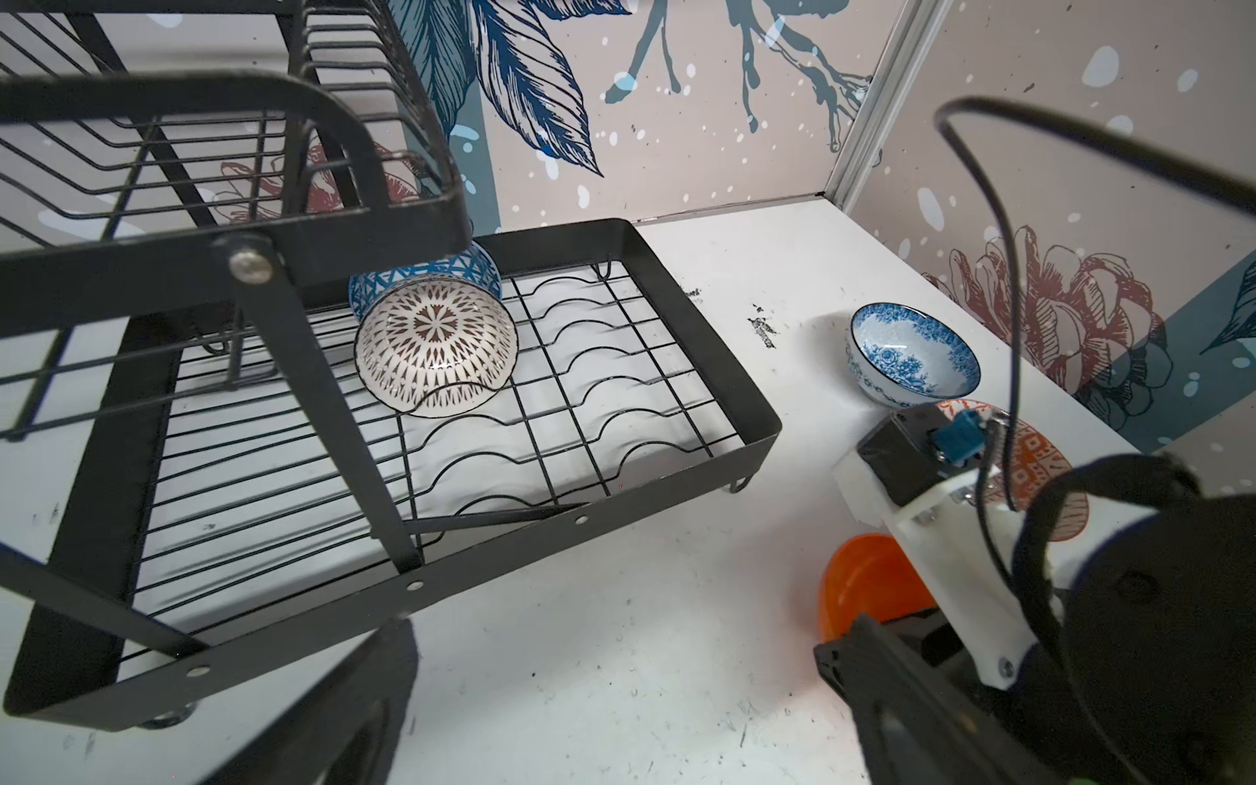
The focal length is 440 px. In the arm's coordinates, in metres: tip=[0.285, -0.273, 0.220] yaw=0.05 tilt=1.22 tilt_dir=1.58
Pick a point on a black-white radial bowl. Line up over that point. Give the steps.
Black-white radial bowl: at (435, 346)
Where the gripper would land: (577, 752)
Offset right in the image ~ -0.137 m
Offset up in the image ~ 0.250 m
Image right, in the arm's axes = (cos(yaw), sin(yaw)) = (cos(0.05), sin(0.05)) = (0.999, 0.050)
Image up, in the arm's axes = (-sin(yaw), cos(yaw)) = (-0.050, 0.999)
Move = offset right * image right + offset up * image up = -0.137 * (0.999, 0.050) + 0.250 * (-0.050, 0.999) = (-0.149, 0.243) m
Target = tip + move = (0.285, -0.273) + (-0.149, 0.243) = (0.136, -0.030) m
Length of the move = sqrt((-0.149)**2 + 0.243**2) = 0.285 m
Lined up to begin with (within 0.02 m)? 0.285 >= 0.02, so no
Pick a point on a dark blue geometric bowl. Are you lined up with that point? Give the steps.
Dark blue geometric bowl: at (468, 271)
Where the gripper would land: (577, 752)
Offset right in the image ~ -0.107 m
Offset up in the image ~ 0.276 m
Image right, in the arm's axes = (cos(yaw), sin(yaw)) = (cos(0.05), sin(0.05)) = (0.999, 0.050)
Image up, in the arm's axes = (-sin(yaw), cos(yaw)) = (-0.050, 0.999)
Move = offset right * image right + offset up * image up = -0.107 * (0.999, 0.050) + 0.276 * (-0.050, 0.999) = (-0.121, 0.270) m
Target = tip + move = (0.285, -0.273) + (-0.121, 0.270) = (0.164, -0.003) m
Length of the move = sqrt((-0.121)**2 + 0.270**2) = 0.296 m
Lined up (within 0.02 m)? 0.296 >= 0.02, so no
